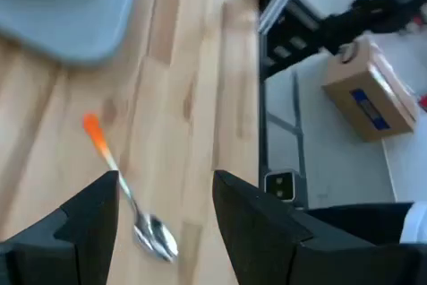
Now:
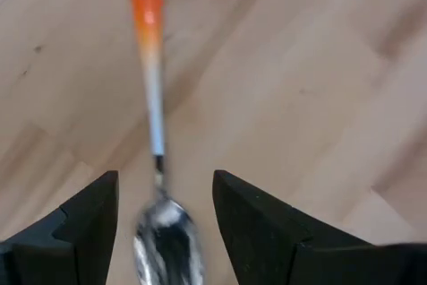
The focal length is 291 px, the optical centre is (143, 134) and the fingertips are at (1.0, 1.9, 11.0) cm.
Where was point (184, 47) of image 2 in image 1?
[117, 146]
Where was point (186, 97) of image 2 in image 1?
[127, 167]
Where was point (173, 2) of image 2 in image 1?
[105, 131]
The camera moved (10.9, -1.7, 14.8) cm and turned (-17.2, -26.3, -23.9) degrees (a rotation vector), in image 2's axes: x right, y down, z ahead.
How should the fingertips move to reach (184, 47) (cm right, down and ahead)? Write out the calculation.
In image 1: (117, 146)
Lens distortion: small
Corrected for the turn = (117, 146) rotated by (17.2, 26.3, 23.9) degrees = (271, 73)
Shift in x = 271 - 184 = 87 px
Pixels from centre = 271 - 143 = 128 px
Depth = (focal length * move right - pixels from centre * move ahead) / shift = (291 * 10.9 - 128 * 14.8) / 87 = (3171.9 - 1894.4) / 87 = 1277.5 / 87 = 14.7 cm
Right of the camera = (x - centre x) * depth / focal length = (184 - 143) * 14.7 / 291 = 2.1 cm
Down from the camera = (y - centre y) * depth / focal length = (47 - 134) * 14.7 / 291 = -4.4 cm
Offset = (right, down, depth) - fingertips = (2.1, -4.4, 14.7) - (1.0, 1.9, 11.0) = (1.1, -6.3, 3.7) cm
Between the fingers? no
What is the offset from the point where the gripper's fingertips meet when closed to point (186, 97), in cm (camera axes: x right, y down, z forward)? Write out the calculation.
In image 1: (127, 167)
Lens distortion: small
Corrected for the turn = (127, 167) rotated by (17.2, 26.3, 23.9) degrees = (271, 99)
Shift in x = 271 - 186 = 85 px
Pixels from centre = 271 - 143 = 128 px
Depth = (focal length * move right - pixels from centre * move ahead) / shift = (291 * 10.9 - 128 * 14.8) / 85 = (3171.9 - 1894.4) / 85 = 1277.5 / 85 = 15.0 cm
Right of the camera = (x - centre x) * depth / focal length = (186 - 143) * 15.0 / 291 = 2.2 cm
Down from the camera = (y - centre y) * depth / focal length = (97 - 134) * 15.0 / 291 = -1.9 cm
Offset = (right, down, depth) - fingertips = (2.2, -1.9, 15.0) - (1.0, 1.9, 11.0) = (1.2, -3.8, 4.0) cm
Between the fingers? no
